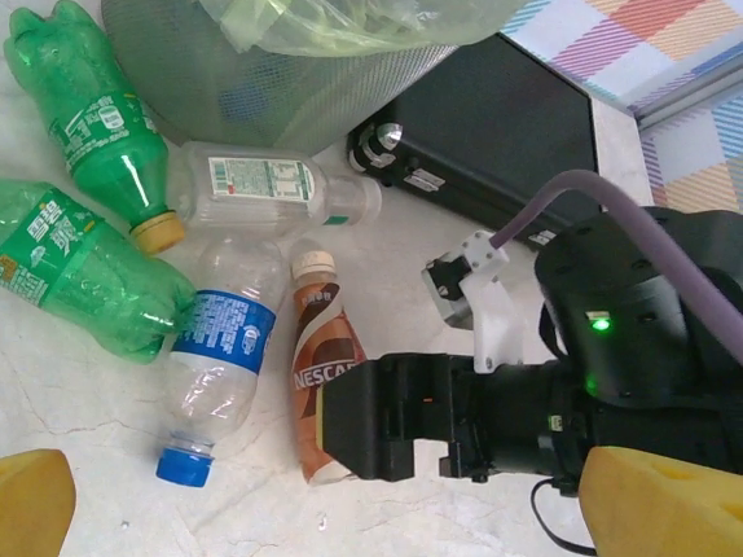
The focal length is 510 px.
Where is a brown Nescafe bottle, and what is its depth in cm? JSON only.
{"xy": [326, 350], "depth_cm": 34.4}
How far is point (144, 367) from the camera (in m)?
0.329
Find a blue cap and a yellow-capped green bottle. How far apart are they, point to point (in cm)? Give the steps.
Blue cap: pixel (180, 466), depth: about 29.2 cm
Yellow-capped green bottle: pixel (60, 55), depth: about 29.8 cm
Difference across the image: about 25.2 cm
Depth difference = 29.8 - 29.2 = 0.6 cm
Distance = sqrt(difference across the image^2 + depth difference^2) = sqrt(25.2^2 + 0.6^2) = 25.2 cm
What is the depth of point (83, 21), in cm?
30.8
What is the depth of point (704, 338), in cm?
17.5
